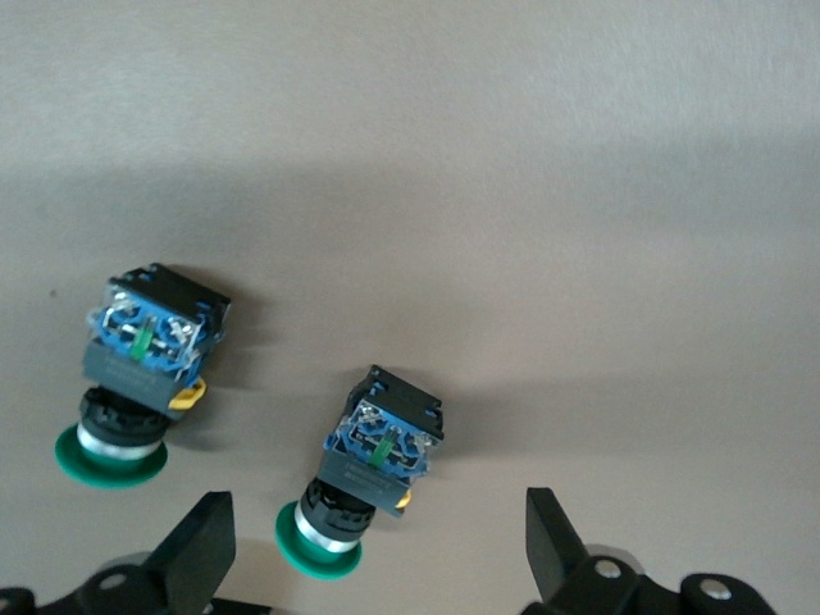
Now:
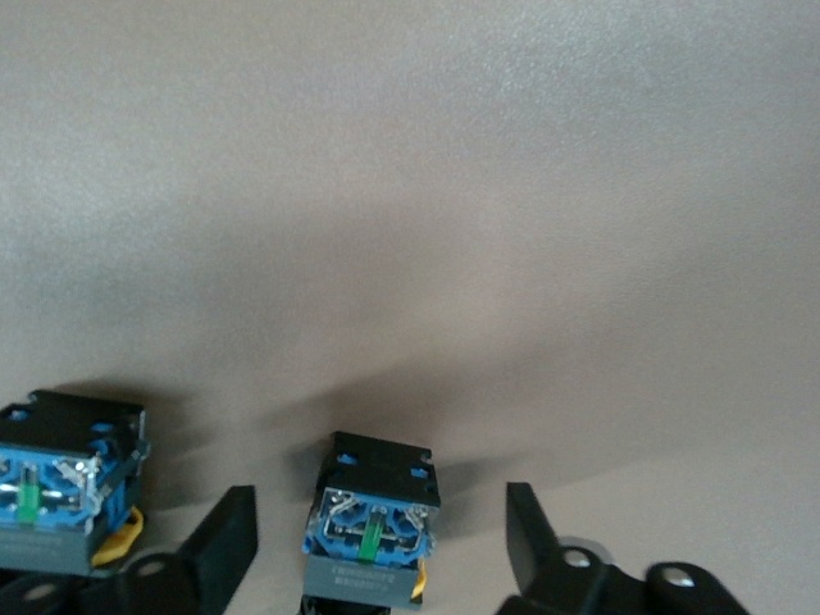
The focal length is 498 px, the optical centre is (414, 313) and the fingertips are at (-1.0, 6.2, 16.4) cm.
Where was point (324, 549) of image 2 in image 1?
[345, 447]
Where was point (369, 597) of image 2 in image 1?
[365, 495]
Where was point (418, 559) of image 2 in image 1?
[411, 477]
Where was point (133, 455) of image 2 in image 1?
[215, 335]
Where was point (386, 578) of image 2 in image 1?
[384, 484]
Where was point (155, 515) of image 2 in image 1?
[211, 389]
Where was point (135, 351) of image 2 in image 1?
[239, 256]
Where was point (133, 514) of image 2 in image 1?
[199, 382]
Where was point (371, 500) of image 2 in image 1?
[392, 420]
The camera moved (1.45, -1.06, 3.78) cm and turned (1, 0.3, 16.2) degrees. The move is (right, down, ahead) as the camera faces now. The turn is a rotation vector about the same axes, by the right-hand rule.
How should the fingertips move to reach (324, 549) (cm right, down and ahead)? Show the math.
Match in image 1: (345, 447)
Lens distortion: small
With the camera's turn undone = (345, 447) rotated by (-1, -0.3, -16.2) degrees = (384, 471)
Shift in y = 471 - 549 = -78 px
Pixels from centre = 471 - 313 = 158 px
Depth = (focal length * move down - pixels from centre * move ahead) / shift = (498 * (-1.06) - 158 * 3.78) / (-78) = (-527.88 - 597.24) / (-78) = -1125.12 / (-78) = 14.4 cm
Right of the camera = (x - centre x) * depth / focal length = (324 - 414) * 14.4 / 498 = -2.6 cm
Down from the camera = (y - centre y) * depth / focal length = (549 - 313) * 14.4 / 498 = 6.8 cm
From the fingertips = (right, down, depth) - fingertips = (-2.6, 6.8, 14.4) - (-1.0, 6.2, 16.4) = (-1.6, 0.6, -2.0) cm
Is that point where the fingertips would close? yes
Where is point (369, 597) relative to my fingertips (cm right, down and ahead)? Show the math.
Match in image 1: (365, 495)
Lens distortion: small
With the camera's turn undone = (365, 495) rotated by (-1, -0.3, -16.2) degrees = (416, 512)
Shift in y = 512 - 597 = -85 px
Pixels from centre = 512 - 313 = 199 px
Depth = (focal length * move down - pixels from centre * move ahead) / shift = (498 * (-1.06) - 199 * 3.78) / (-85) = (-527.88 - 752.22) / (-85) = -1280.1 / (-85) = 15.1 cm
Right of the camera = (x - centre x) * depth / focal length = (369 - 414) * 15.1 / 498 = -1.4 cm
Down from the camera = (y - centre y) * depth / focal length = (597 - 313) * 15.1 / 498 = 8.6 cm
From the fingertips = (right, down, depth) - fingertips = (-1.4, 8.6, 15.1) - (-1.0, 6.2, 16.4) = (-0.4, 2.4, -1.3) cm
Is that point where the fingertips would close? no
